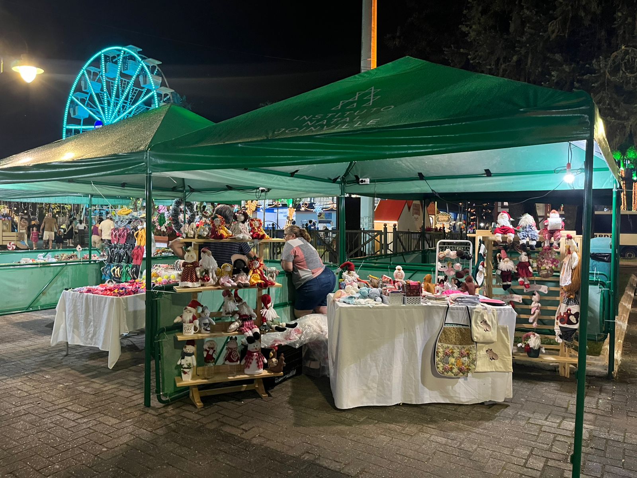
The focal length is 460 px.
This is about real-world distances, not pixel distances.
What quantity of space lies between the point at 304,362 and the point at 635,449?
302 centimetres

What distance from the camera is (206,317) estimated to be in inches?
170

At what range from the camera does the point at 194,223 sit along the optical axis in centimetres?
444

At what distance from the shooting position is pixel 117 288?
535cm

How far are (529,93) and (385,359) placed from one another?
7.99ft

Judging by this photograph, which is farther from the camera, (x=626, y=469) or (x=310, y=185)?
(x=310, y=185)

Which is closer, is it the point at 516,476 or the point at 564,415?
the point at 516,476

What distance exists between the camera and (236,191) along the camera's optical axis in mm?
8570

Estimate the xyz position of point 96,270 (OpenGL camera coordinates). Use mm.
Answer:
(-4254, -600, -8789)

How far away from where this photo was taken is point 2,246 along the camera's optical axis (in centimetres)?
1862

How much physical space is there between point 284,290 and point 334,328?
170 cm

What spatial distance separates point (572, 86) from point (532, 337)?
21.8ft

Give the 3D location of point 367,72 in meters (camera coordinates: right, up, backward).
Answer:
(0.46, 1.55, -4.28)

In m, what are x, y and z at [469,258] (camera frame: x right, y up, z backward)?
(1.80, -0.23, -5.43)

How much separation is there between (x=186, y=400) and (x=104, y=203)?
7.65m

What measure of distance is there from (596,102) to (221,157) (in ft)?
27.1

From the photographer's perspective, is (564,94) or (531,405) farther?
(531,405)

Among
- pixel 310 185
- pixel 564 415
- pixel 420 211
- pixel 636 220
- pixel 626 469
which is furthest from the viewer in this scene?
pixel 636 220

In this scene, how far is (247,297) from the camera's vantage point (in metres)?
5.09

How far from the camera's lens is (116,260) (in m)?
6.55

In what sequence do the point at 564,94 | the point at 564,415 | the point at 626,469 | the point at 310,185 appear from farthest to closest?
the point at 310,185 > the point at 564,415 > the point at 626,469 > the point at 564,94

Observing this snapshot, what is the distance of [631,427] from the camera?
3816 millimetres

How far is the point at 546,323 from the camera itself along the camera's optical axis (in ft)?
19.8
